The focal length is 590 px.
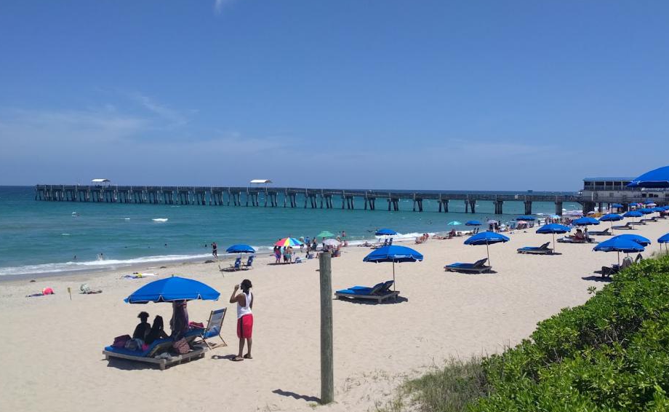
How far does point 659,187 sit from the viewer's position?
13.7m

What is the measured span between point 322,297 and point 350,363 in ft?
7.31

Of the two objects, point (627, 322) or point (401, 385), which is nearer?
point (627, 322)

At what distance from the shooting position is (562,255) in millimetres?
24636

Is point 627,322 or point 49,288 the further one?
point 49,288

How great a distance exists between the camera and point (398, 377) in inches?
341

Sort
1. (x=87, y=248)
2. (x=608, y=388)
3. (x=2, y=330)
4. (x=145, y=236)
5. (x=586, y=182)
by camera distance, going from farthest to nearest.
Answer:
(x=586, y=182), (x=145, y=236), (x=87, y=248), (x=2, y=330), (x=608, y=388)

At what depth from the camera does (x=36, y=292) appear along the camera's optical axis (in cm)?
2053

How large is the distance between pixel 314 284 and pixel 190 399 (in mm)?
10388

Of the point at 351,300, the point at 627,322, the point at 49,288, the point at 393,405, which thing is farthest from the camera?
the point at 49,288

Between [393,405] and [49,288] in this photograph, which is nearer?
[393,405]

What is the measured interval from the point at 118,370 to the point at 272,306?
566 centimetres

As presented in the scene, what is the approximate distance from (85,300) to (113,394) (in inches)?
374

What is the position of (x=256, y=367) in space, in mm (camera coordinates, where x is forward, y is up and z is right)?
(9498, -2621, -1262)

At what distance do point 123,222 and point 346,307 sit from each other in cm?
4786

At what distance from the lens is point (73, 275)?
2530 cm

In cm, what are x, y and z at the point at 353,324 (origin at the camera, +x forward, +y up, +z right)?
(1260, -254, 40)

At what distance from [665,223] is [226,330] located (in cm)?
3566

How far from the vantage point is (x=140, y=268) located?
91.4 ft

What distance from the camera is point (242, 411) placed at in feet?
24.8

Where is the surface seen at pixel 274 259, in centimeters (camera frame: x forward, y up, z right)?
(3073, -280, -310)

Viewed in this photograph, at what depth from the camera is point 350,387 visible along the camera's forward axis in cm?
831

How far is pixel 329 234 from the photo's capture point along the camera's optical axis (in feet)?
108
